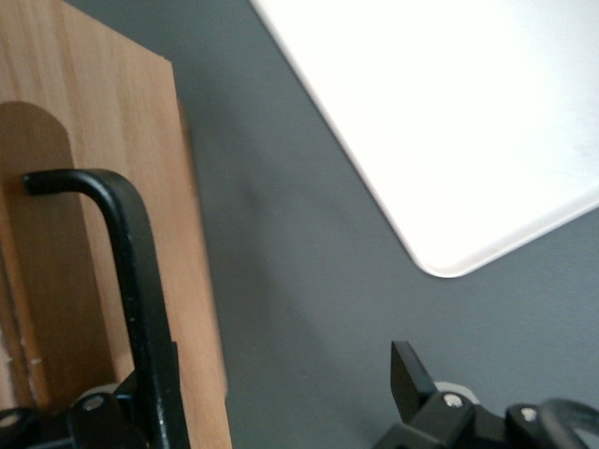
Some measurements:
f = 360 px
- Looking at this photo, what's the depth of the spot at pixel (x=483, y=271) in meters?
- ~0.36 m
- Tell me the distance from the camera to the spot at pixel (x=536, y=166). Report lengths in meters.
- ~0.34 m
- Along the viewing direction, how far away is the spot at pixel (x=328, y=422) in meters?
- ~0.42 m
